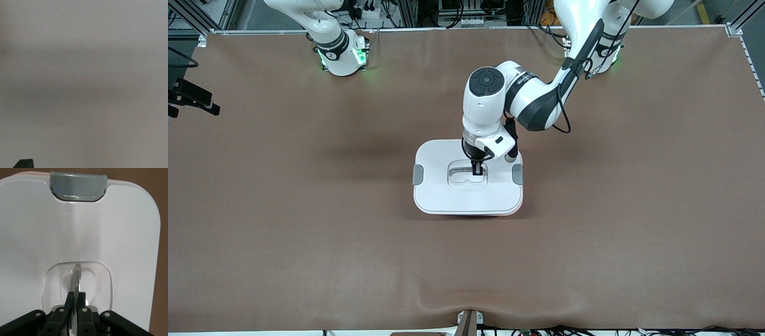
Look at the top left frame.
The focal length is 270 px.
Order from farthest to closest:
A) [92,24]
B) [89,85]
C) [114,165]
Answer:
[114,165], [89,85], [92,24]

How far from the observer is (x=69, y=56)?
643 mm

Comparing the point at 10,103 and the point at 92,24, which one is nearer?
the point at 92,24

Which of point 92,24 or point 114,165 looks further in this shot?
point 114,165

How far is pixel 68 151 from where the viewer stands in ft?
2.332

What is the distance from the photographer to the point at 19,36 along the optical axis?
65.7cm

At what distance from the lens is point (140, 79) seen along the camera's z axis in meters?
0.618

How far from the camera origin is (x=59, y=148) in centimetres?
71.4

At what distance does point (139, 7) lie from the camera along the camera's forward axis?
576 millimetres

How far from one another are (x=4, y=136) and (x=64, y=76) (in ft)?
0.744

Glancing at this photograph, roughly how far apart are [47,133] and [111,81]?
213mm

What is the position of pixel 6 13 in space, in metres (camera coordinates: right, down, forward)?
(-0.173, -0.161, 0.649)

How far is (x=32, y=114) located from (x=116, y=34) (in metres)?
0.288

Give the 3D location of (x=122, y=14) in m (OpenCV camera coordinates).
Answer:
(0.085, -0.154, 0.588)

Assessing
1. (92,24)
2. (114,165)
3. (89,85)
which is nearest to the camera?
(92,24)

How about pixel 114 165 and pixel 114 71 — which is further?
pixel 114 165

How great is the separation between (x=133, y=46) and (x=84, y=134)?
0.250 m

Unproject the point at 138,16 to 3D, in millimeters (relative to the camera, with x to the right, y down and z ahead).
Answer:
(119, -149, 582)

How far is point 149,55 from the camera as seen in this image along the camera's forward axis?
0.599 meters

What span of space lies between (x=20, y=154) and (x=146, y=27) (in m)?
0.451

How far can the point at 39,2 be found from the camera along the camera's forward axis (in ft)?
2.047

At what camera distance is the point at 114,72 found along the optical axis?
62.9 cm

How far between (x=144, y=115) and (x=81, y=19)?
10.50 inches
